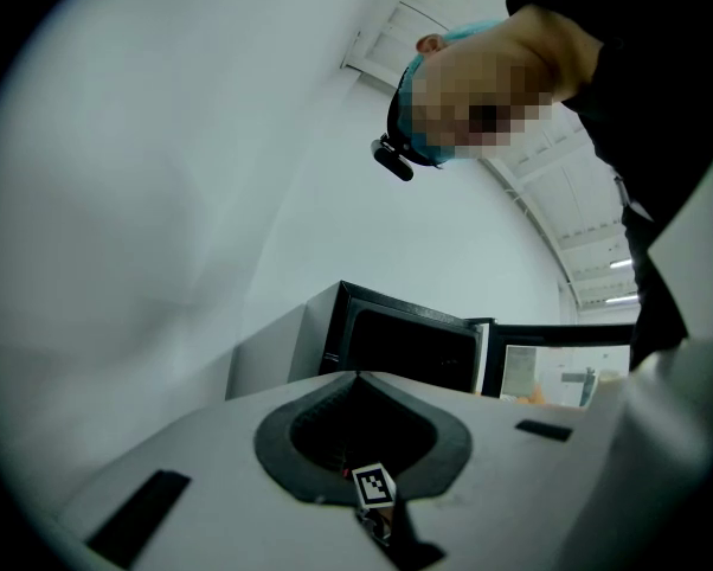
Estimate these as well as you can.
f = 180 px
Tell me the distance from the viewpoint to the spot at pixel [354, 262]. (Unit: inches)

25.4 inches

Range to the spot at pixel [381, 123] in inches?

32.7 inches

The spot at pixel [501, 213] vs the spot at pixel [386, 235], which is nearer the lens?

the spot at pixel [386, 235]

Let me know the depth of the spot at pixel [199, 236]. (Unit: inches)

14.9 inches

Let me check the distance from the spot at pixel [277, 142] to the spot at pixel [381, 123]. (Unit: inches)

26.6 inches

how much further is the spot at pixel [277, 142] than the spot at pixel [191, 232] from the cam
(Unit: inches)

7.2 inches

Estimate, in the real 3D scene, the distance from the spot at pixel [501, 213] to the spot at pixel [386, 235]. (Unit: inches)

58.4 inches

